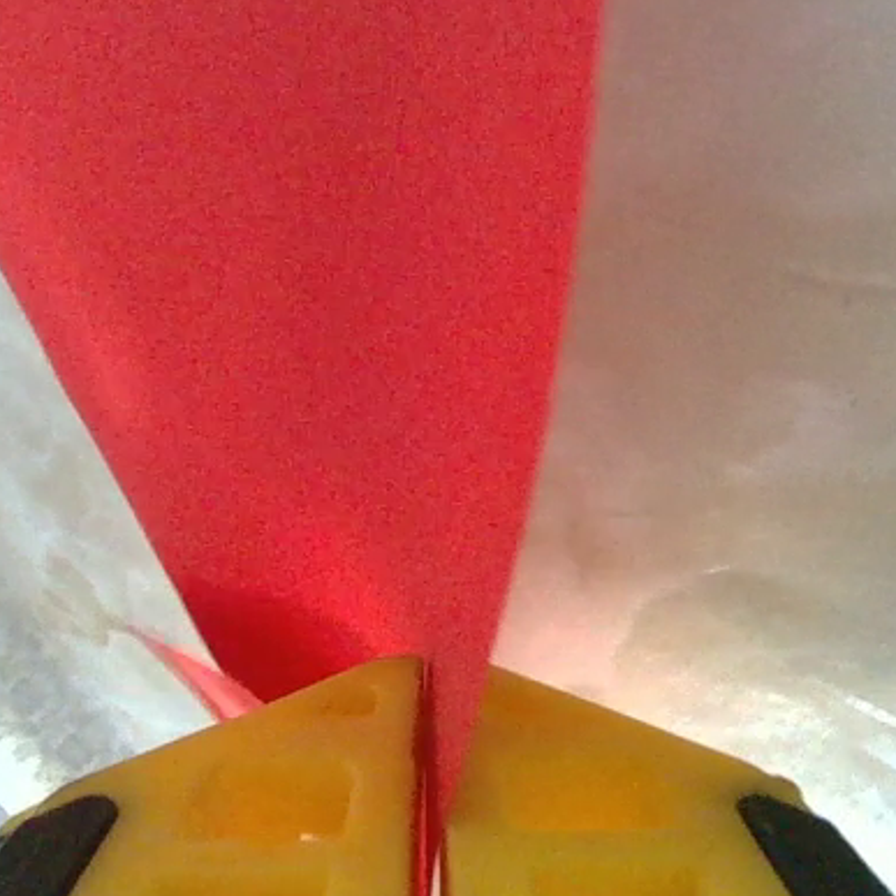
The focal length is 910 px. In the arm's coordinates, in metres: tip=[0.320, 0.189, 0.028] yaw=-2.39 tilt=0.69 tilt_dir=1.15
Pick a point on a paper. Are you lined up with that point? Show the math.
Paper: at (306, 209)
Going straight down, the gripper lands at: (526, 579)
Gap right in the picture ≈ -0.027 m
Gap up in the picture ≈ 0.040 m
Picture right, in the arm's axes = (cos(yaw), sin(yaw)) = (cos(-2.39), sin(-2.39)) = (-0.731, -0.683)
Picture up, in the arm's axes = (-sin(yaw), cos(yaw)) = (0.683, -0.731)
Move = gap right × picture right + gap up × picture up = -0.027 × (-0.731, -0.683) + 0.040 × (0.683, -0.731) = (0.047, -0.011) m
Target = tip + move = (0.320, 0.189) + (0.047, -0.011) = (0.367, 0.178) m
Length of the move = √(0.047² + (-0.011)²) = 0.048 m
Lined up (within 0.02 m)? 0.048 ≥ 0.02, so no
